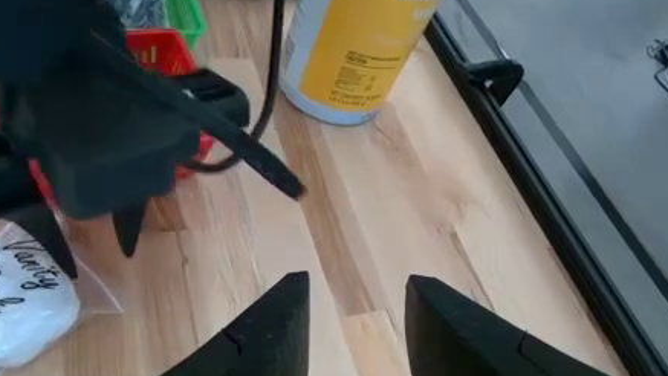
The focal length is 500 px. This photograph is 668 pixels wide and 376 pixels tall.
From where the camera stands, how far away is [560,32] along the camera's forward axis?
283.1 centimetres

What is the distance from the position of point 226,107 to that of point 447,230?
0.809ft

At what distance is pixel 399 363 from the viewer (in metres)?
0.340

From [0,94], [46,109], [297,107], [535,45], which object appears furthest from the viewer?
[535,45]

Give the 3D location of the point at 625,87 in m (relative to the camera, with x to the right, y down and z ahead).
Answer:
(1.528, -0.523, 2.681)

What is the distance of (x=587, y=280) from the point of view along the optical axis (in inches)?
16.91

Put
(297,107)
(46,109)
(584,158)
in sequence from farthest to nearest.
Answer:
(584,158) > (297,107) > (46,109)

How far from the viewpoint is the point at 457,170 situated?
480mm

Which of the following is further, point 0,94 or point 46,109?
point 0,94

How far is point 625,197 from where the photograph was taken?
210.3 centimetres

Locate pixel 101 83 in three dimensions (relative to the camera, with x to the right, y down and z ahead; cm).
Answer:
(-8.9, -4.0, 18.6)

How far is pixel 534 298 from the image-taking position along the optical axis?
1.359 feet

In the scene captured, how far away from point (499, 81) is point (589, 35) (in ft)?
9.143

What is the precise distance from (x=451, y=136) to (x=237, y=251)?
0.862 ft

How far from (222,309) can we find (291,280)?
240 mm

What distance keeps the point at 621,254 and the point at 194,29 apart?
6.341 ft

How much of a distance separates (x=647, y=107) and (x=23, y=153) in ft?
9.863

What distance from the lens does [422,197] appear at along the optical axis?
0.443m

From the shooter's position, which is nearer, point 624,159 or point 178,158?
point 178,158

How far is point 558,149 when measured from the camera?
2164 mm

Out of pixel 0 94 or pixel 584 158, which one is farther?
pixel 584 158

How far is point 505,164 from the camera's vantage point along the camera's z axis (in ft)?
1.658

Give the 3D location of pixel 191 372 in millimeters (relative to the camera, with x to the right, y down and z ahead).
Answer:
(-18, 23, 61)
